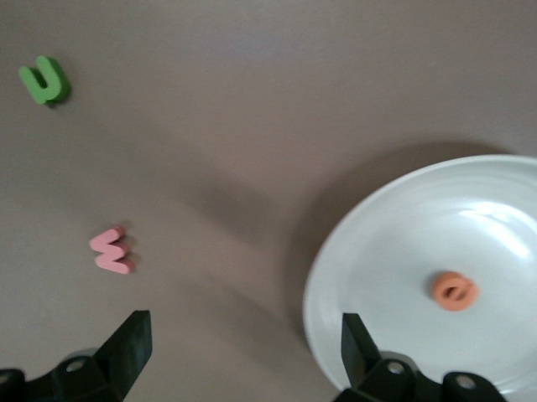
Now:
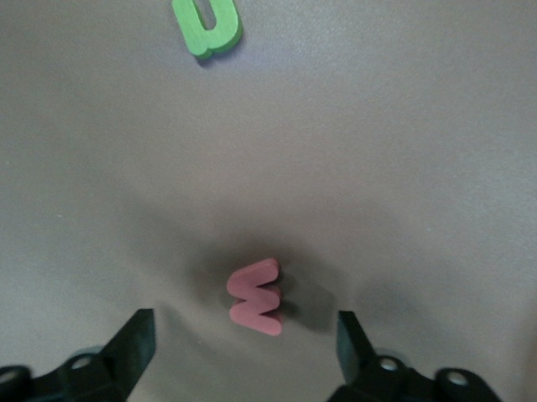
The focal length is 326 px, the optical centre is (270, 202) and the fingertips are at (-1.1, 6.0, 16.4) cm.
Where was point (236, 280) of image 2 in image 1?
[95, 241]
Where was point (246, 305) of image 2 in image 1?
[104, 256]
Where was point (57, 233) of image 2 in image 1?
out of view
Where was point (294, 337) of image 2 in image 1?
[141, 274]
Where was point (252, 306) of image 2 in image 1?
[107, 256]
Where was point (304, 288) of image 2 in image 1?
[143, 243]
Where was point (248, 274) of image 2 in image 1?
[102, 237]
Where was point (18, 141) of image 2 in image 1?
out of view
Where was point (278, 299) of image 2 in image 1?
[122, 251]
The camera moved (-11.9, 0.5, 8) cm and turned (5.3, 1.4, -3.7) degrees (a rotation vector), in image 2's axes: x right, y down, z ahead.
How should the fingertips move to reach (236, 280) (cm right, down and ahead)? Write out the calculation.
Match in image 1: (95, 241)
Lens distortion: small
With the camera's turn undone = (95, 241) rotated by (-5.3, -1.4, 3.7) degrees = (79, 261)
Shift in x = 79 − 236 = -157 px
Pixels from centre = 79 − 270 = -191 px
Depth = (focal length × move right − pixels from centre × move ahead) ÷ shift = (326 × (-11.9) − (-191) × 8) ÷ (-157) = (-3879.4 − (-1528)) ÷ (-157) = -2351.4 ÷ (-157) = 15.0 cm
Right of the camera = (x − centre x) × depth ÷ focal length = (236 − 270) × 15.0 ÷ 326 = -1.6 cm
Down from the camera = (y − centre y) × depth ÷ focal length = (280 − 202) × 15.0 ÷ 326 = 3.6 cm
From the fingertips = (right, down, depth) − fingertips = (-1.6, 3.6, 15.0) − (-1.1, 6.0, 16.4) = (-0.5, -2.4, -1.4) cm
Would the fingertips close on that exact spot? no
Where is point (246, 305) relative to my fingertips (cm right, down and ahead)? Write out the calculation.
Match in image 1: (104, 256)
Lens distortion: small
With the camera's turn undone = (104, 256) rotated by (-5.3, -1.4, 3.7) degrees = (86, 277)
Shift in x = 86 − 246 = -160 px
Pixels from centre = 86 − 270 = -184 px
Depth = (focal length × move right − pixels from centre × move ahead) ÷ shift = (326 × (-11.9) − (-184) × 8) ÷ (-160) = (-3879.4 − (-1472)) ÷ (-160) = -2407.4 ÷ (-160) = 15.0 cm
Right of the camera = (x − centre x) × depth ÷ focal length = (246 − 270) × 15.0 ÷ 326 = -1.1 cm
Down from the camera = (y − centre y) × depth ÷ focal length = (305 − 202) × 15.0 ÷ 326 = 4.7 cm
From the fingertips = (right, down, depth) − fingertips = (-1.1, 4.7, 15.0) − (-1.1, 6.0, 16.4) = (0.0, -1.3, -1.4) cm
Would the fingertips close on that exact spot? maybe
